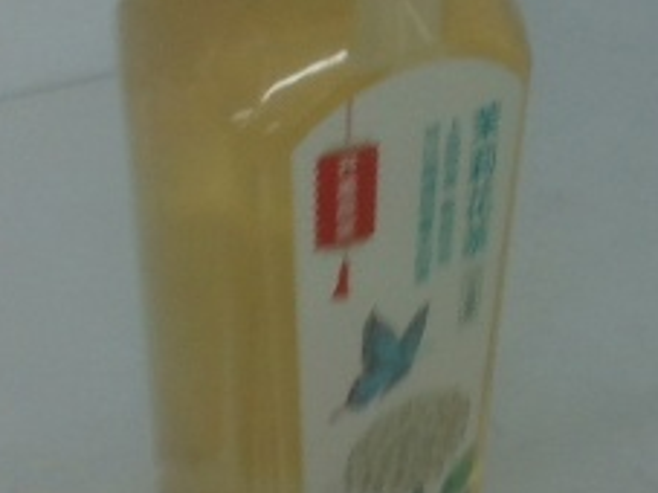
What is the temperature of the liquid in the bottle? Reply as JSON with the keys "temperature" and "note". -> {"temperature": null, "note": "The photo can't show how warm or cold the liquid is."}
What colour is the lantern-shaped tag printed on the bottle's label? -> Red with pale writing
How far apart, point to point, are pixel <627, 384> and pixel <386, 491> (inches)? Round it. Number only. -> 4
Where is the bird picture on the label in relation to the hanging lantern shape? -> The bird is below the hanging lantern shape, slightly to its right.
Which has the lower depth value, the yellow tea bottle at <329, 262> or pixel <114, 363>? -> yellow tea bottle at <329, 262>
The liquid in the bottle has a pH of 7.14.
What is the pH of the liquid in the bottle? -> The liquid in the bottle has a pH of 7.14.
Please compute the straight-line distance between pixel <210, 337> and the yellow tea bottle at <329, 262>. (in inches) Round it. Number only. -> 1
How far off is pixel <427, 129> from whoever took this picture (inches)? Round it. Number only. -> 8
